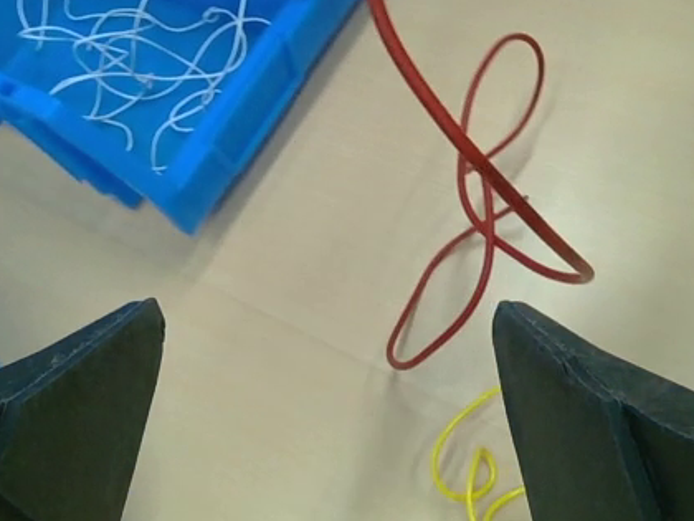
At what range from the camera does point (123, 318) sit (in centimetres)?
13.1

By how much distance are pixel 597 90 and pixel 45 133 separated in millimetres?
283

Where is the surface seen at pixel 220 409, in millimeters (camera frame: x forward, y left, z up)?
(323, 63, -74)

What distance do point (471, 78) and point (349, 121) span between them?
7.4 centimetres

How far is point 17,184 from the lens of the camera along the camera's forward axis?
1.329ft

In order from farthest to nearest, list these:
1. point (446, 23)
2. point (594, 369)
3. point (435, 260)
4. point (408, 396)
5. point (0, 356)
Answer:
1. point (446, 23)
2. point (0, 356)
3. point (435, 260)
4. point (408, 396)
5. point (594, 369)

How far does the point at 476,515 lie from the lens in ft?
0.93

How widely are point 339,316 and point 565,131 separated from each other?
15.5 centimetres

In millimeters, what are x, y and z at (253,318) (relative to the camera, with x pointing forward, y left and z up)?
(338, 48, -30)

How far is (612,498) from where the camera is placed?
3.42 inches

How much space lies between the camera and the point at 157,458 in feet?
1.05

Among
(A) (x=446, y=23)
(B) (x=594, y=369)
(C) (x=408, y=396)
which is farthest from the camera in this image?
(A) (x=446, y=23)

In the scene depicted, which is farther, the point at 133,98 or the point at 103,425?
the point at 133,98

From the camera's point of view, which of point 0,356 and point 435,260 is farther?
point 0,356

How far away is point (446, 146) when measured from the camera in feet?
1.16

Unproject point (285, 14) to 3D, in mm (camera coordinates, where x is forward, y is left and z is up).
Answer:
(340, 33, 131)

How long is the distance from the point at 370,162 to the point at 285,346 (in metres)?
0.11

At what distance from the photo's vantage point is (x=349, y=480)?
0.978 feet

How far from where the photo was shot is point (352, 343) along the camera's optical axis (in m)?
0.32

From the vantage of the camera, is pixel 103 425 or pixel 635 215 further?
pixel 635 215

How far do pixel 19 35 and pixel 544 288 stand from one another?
1.253 ft

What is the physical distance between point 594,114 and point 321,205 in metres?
0.15

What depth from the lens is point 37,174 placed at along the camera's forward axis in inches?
15.94
